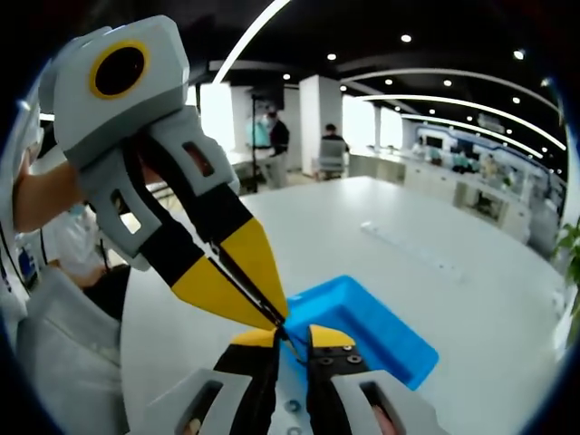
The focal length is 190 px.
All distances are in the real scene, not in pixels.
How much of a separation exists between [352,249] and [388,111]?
5.59m

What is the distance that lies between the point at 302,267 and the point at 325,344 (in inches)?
11.04

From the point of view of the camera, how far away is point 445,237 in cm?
43.3

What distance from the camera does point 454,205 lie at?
177.9 cm

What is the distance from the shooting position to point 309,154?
3.51 metres

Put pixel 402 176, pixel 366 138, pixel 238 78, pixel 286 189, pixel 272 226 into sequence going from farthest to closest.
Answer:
pixel 366 138
pixel 238 78
pixel 402 176
pixel 286 189
pixel 272 226

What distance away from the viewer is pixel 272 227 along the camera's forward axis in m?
0.51

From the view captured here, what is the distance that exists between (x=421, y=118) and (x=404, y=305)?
19.904 ft

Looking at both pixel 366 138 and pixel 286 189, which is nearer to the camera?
pixel 286 189

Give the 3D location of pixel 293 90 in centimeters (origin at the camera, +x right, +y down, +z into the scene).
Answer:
(0.9, -291.4, 323.5)

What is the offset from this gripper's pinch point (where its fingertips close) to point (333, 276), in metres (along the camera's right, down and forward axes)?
(0.070, 0.024, 0.208)

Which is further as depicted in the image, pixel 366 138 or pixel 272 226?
pixel 366 138

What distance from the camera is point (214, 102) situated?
2.78 m

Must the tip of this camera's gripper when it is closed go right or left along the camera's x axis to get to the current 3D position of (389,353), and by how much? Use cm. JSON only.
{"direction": "right", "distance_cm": 11.8}

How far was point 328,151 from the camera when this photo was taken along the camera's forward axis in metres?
2.48

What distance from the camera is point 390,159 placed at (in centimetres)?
238.0

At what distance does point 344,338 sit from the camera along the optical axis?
0.08 m

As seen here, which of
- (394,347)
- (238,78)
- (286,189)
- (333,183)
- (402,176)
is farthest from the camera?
(238,78)

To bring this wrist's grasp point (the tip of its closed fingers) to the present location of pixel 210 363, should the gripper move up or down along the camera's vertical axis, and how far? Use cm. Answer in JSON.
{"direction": "down", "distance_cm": 10.8}

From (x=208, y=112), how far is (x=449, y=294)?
3.90 meters

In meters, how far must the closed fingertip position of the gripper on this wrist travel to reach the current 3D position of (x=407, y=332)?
0.14

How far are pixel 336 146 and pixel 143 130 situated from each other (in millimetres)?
2719

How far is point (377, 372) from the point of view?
5.2 centimetres

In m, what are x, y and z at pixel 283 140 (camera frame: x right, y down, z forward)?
(-0.110, -1.023, 2.046)

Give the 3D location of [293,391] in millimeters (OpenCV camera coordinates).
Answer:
(0, 180, 156)

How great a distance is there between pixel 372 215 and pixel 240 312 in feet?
1.88
